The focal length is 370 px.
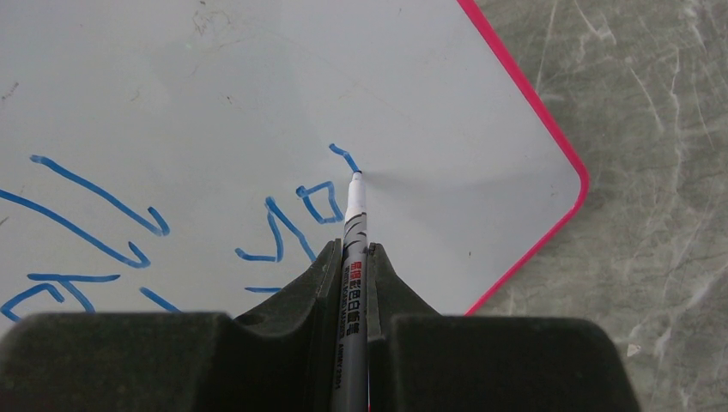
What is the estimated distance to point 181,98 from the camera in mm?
146

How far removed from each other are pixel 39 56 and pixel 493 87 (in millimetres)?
183

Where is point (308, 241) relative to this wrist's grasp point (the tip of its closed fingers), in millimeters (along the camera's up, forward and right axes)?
(-1, 45, -27)

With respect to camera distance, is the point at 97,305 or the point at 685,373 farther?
the point at 685,373

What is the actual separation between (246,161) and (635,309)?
0.268 m

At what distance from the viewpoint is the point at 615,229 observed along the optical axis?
0.267m

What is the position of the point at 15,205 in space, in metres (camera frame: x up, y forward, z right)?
(0.000, 0.146, -0.141)

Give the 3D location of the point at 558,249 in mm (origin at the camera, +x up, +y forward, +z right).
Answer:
(-34, 277, 140)

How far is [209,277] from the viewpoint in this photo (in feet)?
0.613

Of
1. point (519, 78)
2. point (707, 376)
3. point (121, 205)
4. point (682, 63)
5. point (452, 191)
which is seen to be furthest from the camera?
point (682, 63)

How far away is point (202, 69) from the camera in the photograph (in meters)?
0.143

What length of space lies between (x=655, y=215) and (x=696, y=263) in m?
0.039

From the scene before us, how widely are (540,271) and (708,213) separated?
11.6 cm

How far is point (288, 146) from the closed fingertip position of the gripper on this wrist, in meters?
0.058

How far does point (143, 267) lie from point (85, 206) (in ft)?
0.121

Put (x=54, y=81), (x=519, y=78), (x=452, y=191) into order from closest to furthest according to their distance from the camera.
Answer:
1. (x=54, y=81)
2. (x=519, y=78)
3. (x=452, y=191)

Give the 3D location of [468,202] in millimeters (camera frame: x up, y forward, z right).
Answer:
(1, 215, 56)

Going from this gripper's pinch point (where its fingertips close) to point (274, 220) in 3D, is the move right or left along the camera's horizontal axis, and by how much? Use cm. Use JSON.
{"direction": "left", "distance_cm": 4.2}

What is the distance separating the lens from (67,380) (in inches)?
1.20

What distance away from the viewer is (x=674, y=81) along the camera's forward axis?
277 mm

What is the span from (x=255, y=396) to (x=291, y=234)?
0.151m

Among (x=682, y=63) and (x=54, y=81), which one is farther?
(x=682, y=63)

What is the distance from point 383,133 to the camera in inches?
7.01

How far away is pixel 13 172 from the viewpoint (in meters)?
0.141

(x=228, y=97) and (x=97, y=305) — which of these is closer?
(x=228, y=97)

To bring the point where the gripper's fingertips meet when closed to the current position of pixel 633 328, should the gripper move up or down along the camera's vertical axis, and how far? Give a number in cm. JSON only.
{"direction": "down", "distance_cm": 6.6}

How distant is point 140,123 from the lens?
0.146 m
